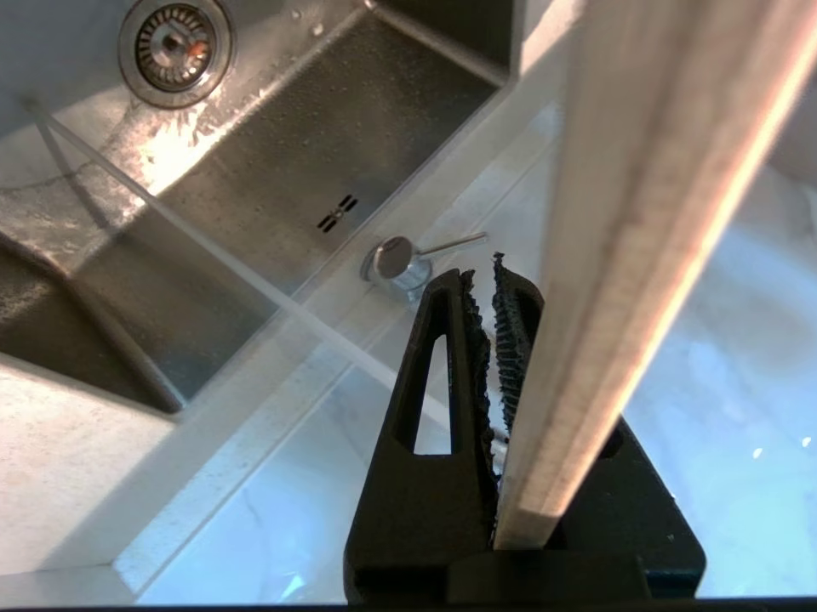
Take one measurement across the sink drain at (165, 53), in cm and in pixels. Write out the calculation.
Physical size ≈ 10.8 cm
Edges: (119, 53), (231, 53)
Size in pixels = 231 − 119 = 112 px
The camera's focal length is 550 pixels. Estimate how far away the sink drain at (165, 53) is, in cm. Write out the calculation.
Distance from the camera = focal length × physical size / size in pixels = 550 × 10.8 / 112 = 53.0 cm
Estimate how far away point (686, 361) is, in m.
0.594
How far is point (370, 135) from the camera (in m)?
0.605
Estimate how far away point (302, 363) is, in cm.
59.6
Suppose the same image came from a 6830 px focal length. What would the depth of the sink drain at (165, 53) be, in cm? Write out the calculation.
Distance from the camera = focal length × physical size / size in pixels = 6830 × 10.8 / 112 = 658.6 cm
